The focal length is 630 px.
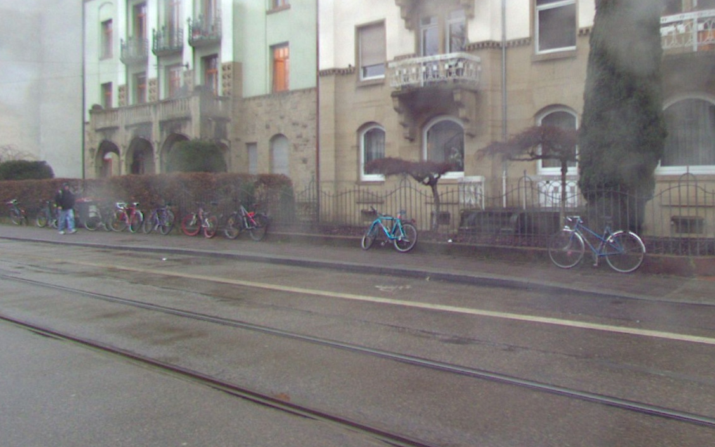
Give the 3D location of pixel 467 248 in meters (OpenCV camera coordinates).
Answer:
(2.26, 0.51, 12.87)

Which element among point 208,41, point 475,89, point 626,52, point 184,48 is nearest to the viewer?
point 626,52

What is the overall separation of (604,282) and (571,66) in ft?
31.0

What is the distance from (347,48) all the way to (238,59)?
6.38 meters

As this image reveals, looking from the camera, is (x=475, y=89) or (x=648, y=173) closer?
(x=648, y=173)

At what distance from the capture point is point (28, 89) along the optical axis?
162ft

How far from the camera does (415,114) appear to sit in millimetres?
20960

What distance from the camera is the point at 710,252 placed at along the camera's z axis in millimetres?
10183

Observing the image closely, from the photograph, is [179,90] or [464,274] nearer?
[464,274]

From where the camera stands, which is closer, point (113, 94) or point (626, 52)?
point (626, 52)

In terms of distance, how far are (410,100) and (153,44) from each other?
53.8 ft

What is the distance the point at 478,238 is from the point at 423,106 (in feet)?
24.9

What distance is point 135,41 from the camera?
111ft

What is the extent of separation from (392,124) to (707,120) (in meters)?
10.5

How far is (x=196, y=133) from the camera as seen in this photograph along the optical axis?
26.9m

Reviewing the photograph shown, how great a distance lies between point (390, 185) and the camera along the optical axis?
22.4 meters

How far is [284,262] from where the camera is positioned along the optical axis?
534 inches

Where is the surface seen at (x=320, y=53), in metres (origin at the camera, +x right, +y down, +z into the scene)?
(-1.40, -6.34, 24.25)

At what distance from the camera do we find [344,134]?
23.9 metres

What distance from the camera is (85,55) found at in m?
38.2

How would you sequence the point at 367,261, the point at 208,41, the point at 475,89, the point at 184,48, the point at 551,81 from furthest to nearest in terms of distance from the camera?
the point at 184,48 → the point at 208,41 → the point at 475,89 → the point at 551,81 → the point at 367,261

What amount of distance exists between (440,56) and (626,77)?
13.1 meters

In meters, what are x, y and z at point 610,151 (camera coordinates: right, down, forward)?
(4.64, -1.27, 11.12)
